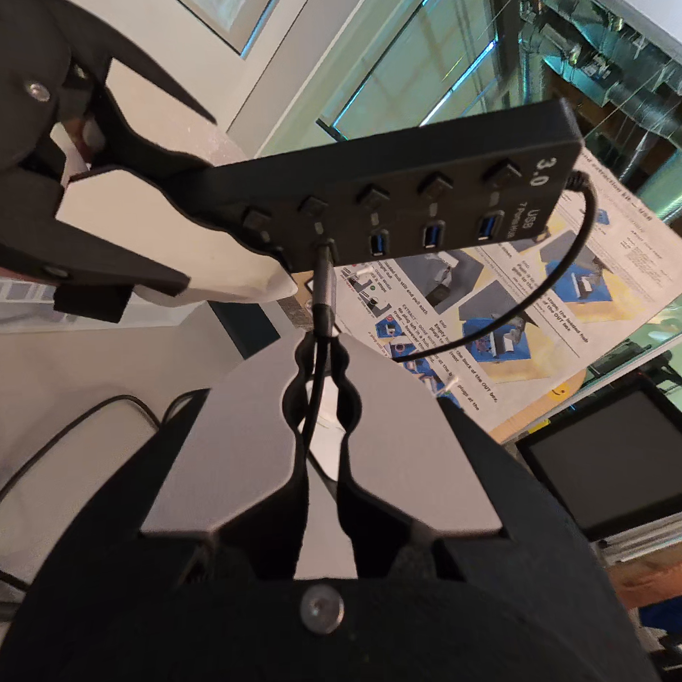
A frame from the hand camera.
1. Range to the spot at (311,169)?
approx. 5.2 in
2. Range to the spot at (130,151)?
approx. 5.2 in
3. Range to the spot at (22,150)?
approx. 3.8 in
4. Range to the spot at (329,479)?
approx. 19.6 in
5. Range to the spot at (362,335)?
approx. 18.3 in
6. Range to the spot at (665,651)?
approx. 26.0 in
